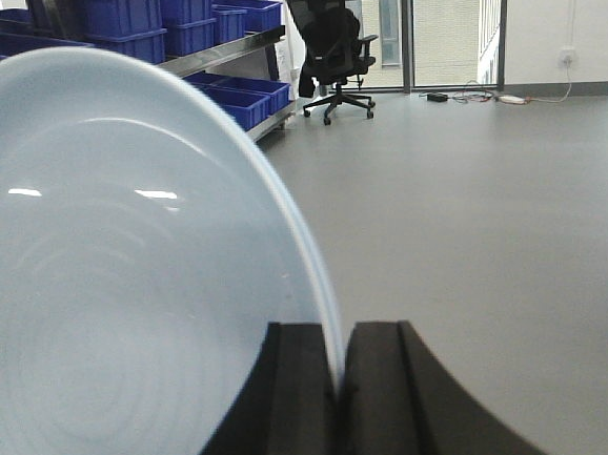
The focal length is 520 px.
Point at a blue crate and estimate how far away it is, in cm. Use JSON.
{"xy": [113, 12], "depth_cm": 208.5}
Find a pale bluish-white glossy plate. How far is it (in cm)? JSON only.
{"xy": [155, 240], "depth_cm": 16.1}
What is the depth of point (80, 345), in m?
0.17
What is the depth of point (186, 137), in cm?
15.3
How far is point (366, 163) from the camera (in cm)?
317.4
